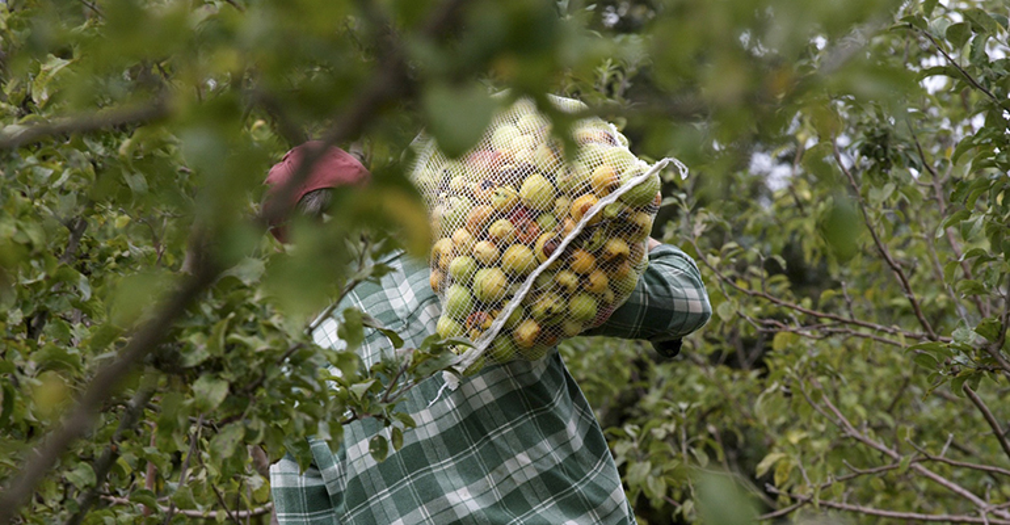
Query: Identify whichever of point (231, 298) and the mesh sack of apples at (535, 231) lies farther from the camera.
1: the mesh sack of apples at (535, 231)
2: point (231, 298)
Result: 1: the mesh sack of apples at (535, 231)
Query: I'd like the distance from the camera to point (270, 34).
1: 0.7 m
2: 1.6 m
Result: 2: 1.6 m
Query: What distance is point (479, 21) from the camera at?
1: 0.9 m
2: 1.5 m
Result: 2: 1.5 m
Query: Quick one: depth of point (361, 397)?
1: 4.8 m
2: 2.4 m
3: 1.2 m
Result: 2: 2.4 m
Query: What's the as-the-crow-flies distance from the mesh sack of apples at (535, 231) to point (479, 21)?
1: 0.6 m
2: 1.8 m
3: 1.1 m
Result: 3: 1.1 m
